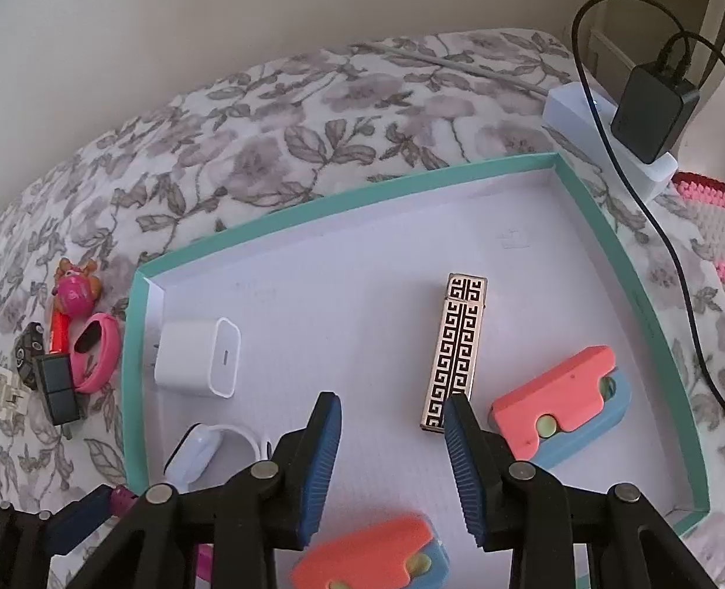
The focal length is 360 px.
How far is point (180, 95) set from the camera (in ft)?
1.242

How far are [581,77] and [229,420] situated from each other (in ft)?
0.945

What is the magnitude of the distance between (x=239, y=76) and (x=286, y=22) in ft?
0.307

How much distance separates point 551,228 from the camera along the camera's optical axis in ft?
0.651

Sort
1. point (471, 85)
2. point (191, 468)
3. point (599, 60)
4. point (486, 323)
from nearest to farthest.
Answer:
point (191, 468) → point (486, 323) → point (471, 85) → point (599, 60)

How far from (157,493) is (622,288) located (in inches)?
8.58

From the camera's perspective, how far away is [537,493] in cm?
6.2

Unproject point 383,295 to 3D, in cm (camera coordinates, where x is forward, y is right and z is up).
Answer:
(19.8, 1.2, -0.1)

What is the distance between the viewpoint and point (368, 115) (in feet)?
0.906

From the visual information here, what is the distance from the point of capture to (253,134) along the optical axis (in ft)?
0.960

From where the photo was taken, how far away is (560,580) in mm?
39

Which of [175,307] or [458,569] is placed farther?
[175,307]

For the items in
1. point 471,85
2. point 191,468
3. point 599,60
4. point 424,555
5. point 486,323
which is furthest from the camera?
point 599,60

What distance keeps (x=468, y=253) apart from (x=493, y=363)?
66mm

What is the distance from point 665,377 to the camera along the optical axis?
13.1 centimetres

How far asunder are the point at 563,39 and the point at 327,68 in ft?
1.114

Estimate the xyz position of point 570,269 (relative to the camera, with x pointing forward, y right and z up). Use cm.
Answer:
(18.5, 12.1, 1.5)

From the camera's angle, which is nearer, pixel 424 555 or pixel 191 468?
pixel 424 555

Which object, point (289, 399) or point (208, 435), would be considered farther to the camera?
point (289, 399)

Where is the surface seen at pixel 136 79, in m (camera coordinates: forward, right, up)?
(0.375, -0.332, 0.311)

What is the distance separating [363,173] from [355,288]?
3.66 inches

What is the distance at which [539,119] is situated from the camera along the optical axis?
0.246 m

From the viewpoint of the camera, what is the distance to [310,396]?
18.1 cm
